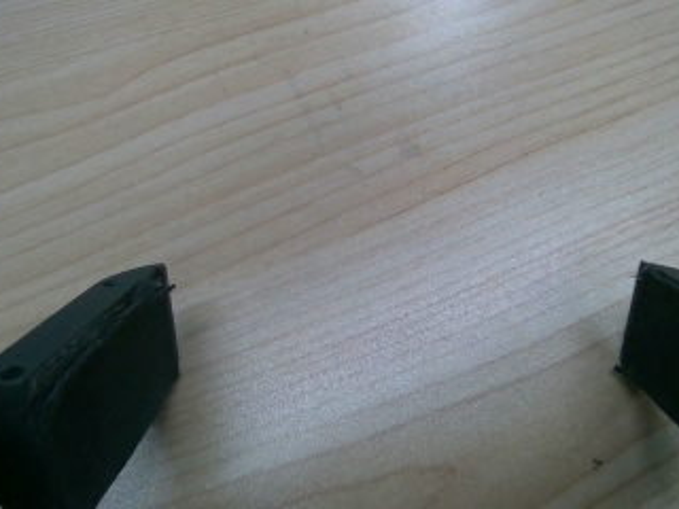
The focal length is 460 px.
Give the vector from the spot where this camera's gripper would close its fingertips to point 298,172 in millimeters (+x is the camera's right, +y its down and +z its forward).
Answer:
(-23, -29, 6)

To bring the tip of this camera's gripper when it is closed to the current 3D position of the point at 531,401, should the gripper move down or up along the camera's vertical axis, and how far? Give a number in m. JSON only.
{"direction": "down", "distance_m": 0.023}

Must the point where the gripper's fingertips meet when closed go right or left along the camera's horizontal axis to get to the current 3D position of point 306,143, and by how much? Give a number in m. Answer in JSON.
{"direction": "left", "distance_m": 0.021}

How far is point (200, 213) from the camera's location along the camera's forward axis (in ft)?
0.377

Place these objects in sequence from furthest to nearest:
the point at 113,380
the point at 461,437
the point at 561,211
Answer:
1. the point at 561,211
2. the point at 461,437
3. the point at 113,380

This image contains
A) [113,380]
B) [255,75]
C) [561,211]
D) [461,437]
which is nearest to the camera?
[113,380]

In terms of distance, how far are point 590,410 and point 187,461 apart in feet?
0.267

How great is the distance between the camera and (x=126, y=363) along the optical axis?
0.070 m

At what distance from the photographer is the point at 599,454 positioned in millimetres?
88

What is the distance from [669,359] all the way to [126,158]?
128mm

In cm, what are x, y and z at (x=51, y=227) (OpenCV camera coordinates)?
(-7.1, -0.7, 11.5)

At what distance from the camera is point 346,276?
0.106m

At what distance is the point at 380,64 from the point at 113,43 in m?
0.082

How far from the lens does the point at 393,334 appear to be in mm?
100

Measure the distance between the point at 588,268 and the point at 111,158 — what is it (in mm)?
123

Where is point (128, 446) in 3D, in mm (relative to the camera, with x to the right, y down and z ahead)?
(-33, 30, 72)

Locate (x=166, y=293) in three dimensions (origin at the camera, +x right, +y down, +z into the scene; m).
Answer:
(-0.030, 0.007, 0.081)

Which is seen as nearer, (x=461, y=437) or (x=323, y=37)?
(x=461, y=437)

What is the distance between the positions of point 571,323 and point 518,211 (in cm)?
3.0

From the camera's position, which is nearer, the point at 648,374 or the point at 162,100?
the point at 648,374

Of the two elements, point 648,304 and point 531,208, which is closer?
point 648,304

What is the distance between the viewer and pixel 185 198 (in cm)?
11.7

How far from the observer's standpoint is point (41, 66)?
0.138 meters

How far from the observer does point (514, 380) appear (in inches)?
3.74

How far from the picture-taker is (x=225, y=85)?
0.133m

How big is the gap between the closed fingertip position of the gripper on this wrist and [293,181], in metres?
0.036
